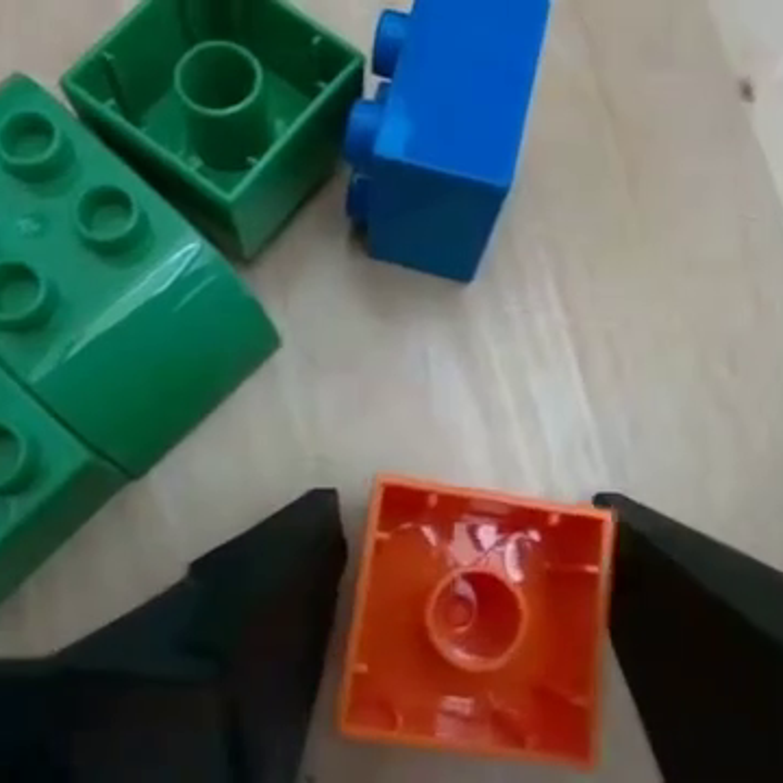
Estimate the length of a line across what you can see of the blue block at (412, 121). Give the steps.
True size ≈ 2.2 cm
Edge pixels: (354, 109), (520, 144)
Size in the image = √((520 - 354)² + (144 - 109)²) = 170 px
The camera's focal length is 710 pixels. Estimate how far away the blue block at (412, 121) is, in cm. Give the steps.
Depth = focal length · true size / size in the image = 710 · 2.2 / 170 = 9.2 cm
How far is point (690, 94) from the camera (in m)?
0.13
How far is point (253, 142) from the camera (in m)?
0.10
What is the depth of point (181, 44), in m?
0.11
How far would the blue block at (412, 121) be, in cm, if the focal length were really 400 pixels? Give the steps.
Depth = focal length · true size / size in the image = 400 · 2.2 / 170 = 5.2 cm
